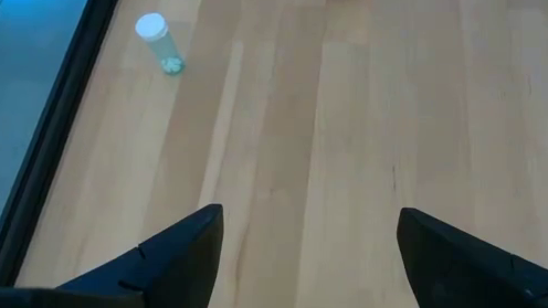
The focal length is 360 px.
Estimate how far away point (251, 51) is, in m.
0.376
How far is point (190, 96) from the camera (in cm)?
36.1
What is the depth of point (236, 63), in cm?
37.1
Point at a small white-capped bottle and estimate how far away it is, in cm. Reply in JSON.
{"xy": [151, 25], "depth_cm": 31.8}
